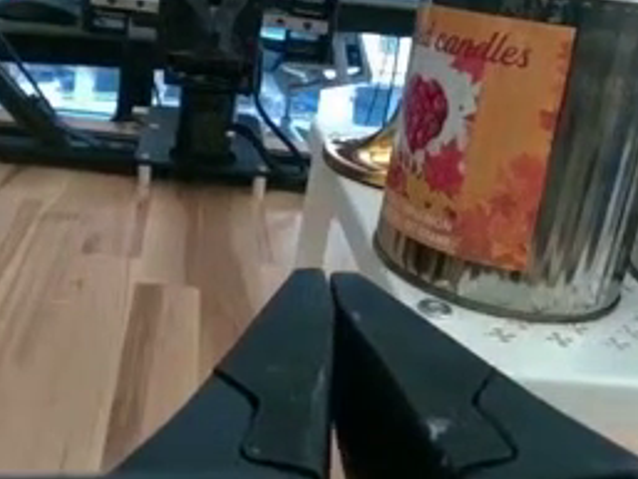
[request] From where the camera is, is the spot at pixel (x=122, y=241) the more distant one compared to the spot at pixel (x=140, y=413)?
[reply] yes
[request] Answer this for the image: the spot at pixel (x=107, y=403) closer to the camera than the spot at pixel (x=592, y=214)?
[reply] no
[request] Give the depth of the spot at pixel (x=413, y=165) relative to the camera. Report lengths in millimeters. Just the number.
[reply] 232
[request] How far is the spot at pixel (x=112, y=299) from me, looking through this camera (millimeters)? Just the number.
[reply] 524
